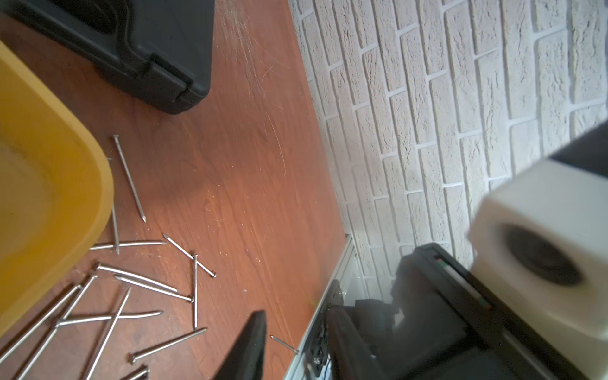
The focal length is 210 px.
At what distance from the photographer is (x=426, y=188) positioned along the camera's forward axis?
0.568 m

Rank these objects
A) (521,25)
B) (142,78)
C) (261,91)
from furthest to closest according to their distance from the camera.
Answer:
(521,25), (261,91), (142,78)

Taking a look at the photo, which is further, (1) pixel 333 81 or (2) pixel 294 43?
(1) pixel 333 81

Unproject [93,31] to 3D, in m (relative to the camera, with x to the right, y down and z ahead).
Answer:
(-0.144, -0.108, 0.149)

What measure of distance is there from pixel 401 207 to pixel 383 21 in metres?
0.446

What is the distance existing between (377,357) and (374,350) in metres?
0.292

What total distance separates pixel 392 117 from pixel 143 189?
1.846 ft

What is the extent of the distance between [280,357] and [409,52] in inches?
25.54

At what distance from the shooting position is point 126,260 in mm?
181

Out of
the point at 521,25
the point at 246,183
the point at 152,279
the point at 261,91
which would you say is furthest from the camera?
the point at 521,25

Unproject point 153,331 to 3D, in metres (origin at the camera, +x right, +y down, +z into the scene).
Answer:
(-0.130, 0.113, 0.190)

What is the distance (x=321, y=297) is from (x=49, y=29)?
0.500m

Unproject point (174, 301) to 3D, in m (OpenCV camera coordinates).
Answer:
(-0.122, 0.097, 0.209)

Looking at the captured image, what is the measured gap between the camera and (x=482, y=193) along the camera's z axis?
0.519 m

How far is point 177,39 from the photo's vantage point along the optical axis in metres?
0.179

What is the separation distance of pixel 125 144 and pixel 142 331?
0.508 ft

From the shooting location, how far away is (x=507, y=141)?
1.546 ft

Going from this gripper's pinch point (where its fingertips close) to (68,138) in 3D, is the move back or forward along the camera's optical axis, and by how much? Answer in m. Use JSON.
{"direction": "forward", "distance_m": 0.023}

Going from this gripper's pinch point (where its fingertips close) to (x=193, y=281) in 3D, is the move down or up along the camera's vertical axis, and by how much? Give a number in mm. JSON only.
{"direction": "down", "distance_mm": 35}

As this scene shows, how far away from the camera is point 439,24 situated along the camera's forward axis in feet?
1.535

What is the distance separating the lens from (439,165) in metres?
0.541

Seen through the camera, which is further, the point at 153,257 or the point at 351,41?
the point at 351,41

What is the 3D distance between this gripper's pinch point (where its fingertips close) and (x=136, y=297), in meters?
0.168

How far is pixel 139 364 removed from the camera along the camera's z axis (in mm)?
178

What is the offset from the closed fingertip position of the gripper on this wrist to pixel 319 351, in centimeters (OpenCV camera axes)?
(4.1, 23.1, 31.7)

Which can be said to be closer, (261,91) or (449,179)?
(261,91)

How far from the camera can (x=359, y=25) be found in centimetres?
53.4
